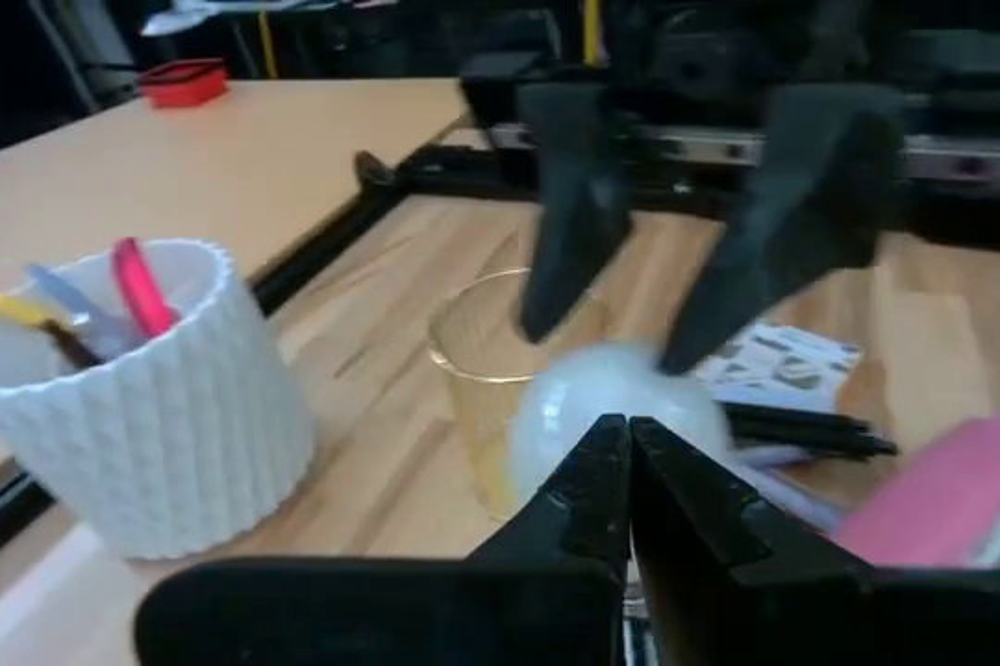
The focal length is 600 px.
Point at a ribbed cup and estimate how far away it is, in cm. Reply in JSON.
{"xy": [132, 426], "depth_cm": 24.2}
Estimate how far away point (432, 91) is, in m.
0.940
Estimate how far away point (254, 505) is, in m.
0.295
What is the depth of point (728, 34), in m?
0.167
